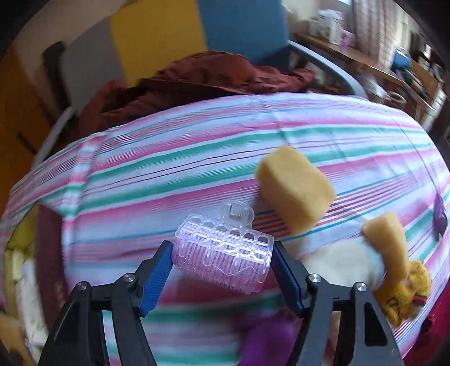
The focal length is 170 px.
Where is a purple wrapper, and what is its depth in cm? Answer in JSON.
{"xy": [270, 338], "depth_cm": 10.5}
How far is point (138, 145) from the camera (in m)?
0.23
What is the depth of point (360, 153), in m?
0.18
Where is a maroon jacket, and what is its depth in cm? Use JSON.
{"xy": [191, 79], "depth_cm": 31.6}
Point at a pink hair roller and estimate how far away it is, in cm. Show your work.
Location: (225, 253)
Endpoints: (178, 227), (271, 257)
Apparent size = √((271 − 178)² + (257 − 227)²) = 98 px
Actual size ≈ 6.7 cm
Depth = focal length × actual size / apparent size = 170 × 6.7 / 98 = 11.6 cm
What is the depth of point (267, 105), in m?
0.24
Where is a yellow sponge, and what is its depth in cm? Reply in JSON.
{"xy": [295, 191], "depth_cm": 11.4}
